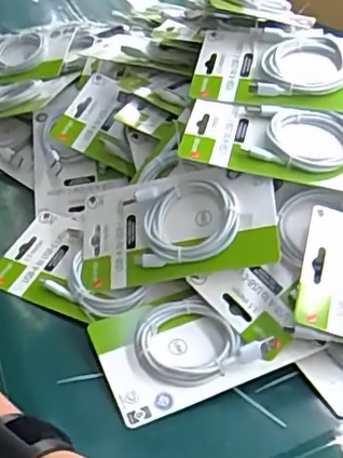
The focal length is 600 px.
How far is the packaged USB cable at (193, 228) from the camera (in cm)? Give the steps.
Opposite edges: (82, 240), (275, 206)
True size ≈ 17.1 cm
Apparent size = √((275 - 82)² + (240 - 206)²) = 196 px
Depth = focal length · true size / apparent size = 600 · 17.1 / 196 = 52.3 cm
